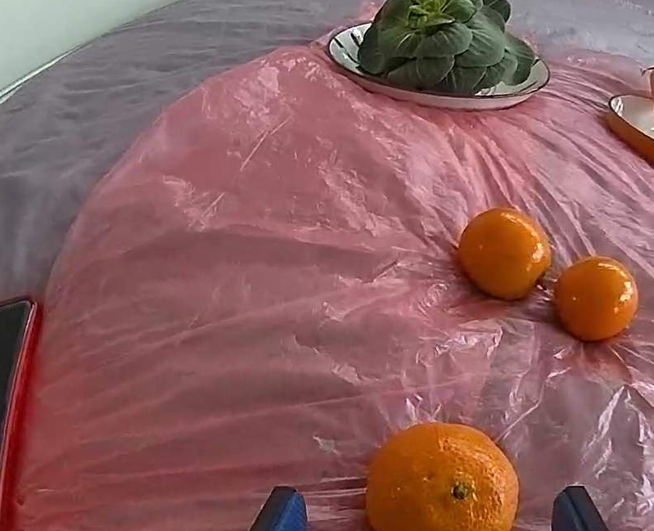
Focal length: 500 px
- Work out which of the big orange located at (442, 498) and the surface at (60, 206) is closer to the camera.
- The big orange located at (442, 498).
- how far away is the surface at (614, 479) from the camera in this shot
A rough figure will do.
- 139 millimeters.
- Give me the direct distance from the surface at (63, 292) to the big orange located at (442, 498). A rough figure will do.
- 184 millimeters.
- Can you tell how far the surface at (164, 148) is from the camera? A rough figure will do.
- 248 millimeters.
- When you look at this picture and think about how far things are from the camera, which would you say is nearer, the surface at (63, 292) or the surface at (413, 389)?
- The surface at (413, 389).
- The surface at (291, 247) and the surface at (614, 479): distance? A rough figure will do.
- 154 millimeters.
